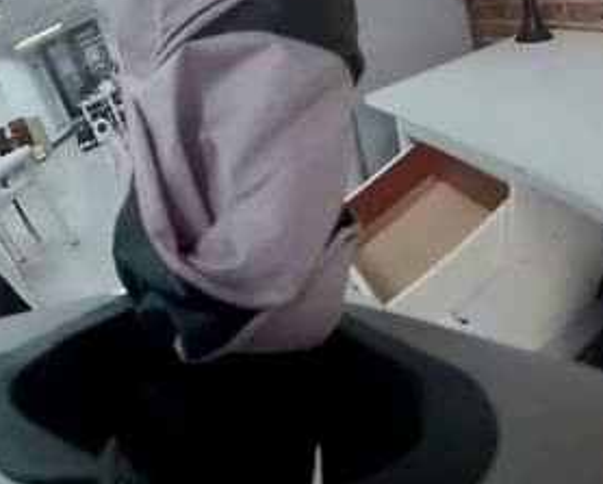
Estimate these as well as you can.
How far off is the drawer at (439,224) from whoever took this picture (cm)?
approx. 70.9 cm

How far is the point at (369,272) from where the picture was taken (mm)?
approx. 737 mm

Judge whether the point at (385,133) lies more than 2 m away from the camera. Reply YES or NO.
NO

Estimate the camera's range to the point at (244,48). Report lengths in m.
approx. 0.059 m

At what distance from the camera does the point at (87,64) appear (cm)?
approx. 298.7 cm

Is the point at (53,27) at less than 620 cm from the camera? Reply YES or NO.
YES

